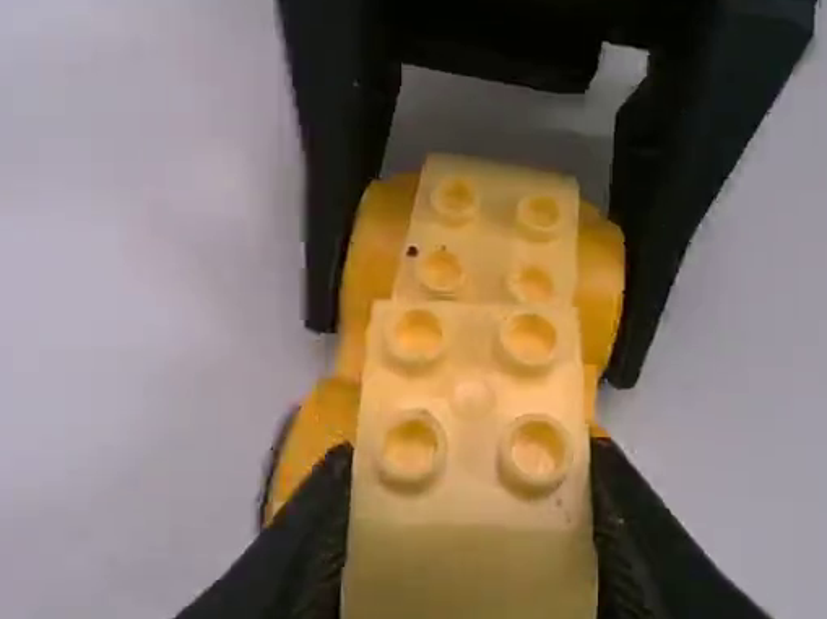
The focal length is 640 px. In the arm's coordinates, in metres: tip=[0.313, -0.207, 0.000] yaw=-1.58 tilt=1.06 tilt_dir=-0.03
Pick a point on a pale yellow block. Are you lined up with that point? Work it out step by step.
Pale yellow block: at (473, 569)
Going straight down, the gripper lands at: (472, 478)
Error right in the picture ≈ 0.000 m
Error up in the picture ≈ -0.014 m
Picture right, in the arm's axes = (cos(yaw), sin(yaw)) = (cos(-1.58), sin(-1.58)) = (-0.009, -1.000)
Picture up, in the arm's axes = (-sin(yaw), cos(yaw)) = (1.000, -0.009)
Move = error right × picture right + error up × picture up = 0.000 × (-0.009, -1.000) + (-0.014) × (1.000, -0.009) = (-0.014, 0.000) m
Target = tip + move = (0.313, -0.207) + (-0.014, 0.000) = (0.299, -0.207) m
Distance to move = √((-0.014)² + 0.000²) = 0.014 m
Lined up (within 0.02 m)? 0.014 < 0.02, so yes
